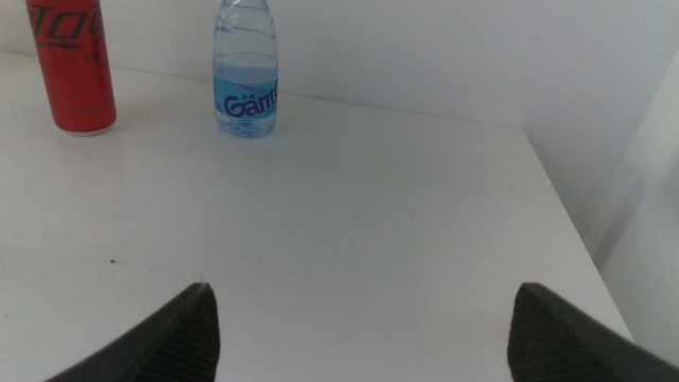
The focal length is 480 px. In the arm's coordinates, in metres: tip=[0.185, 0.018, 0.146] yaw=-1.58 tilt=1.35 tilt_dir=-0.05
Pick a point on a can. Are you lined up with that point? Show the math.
Can: pixel (73, 69)
Going straight down, the gripper lands: below the picture
Offset right in the picture ~ -0.233 m
Offset up in the picture ~ 0.339 m
Picture right, in the arm's axes = (cos(yaw), sin(yaw)) = (cos(-1.58), sin(-1.58)) = (-0.009, -1.000)
Picture up, in the arm's axes = (-sin(yaw), cos(yaw)) = (1.000, -0.009)
Move = offset right * picture right + offset up * picture up = -0.233 * (-0.009, -1.000) + 0.339 * (1.000, -0.009) = (0.341, 0.230) m
Goal = tip + move = (0.185, 0.018) + (0.341, 0.230) = (0.526, 0.248) m
Length of the move = sqrt(0.341**2 + 0.230**2) = 0.411 m
Lined up (within 0.02 m)? 0.411 >= 0.02, so no
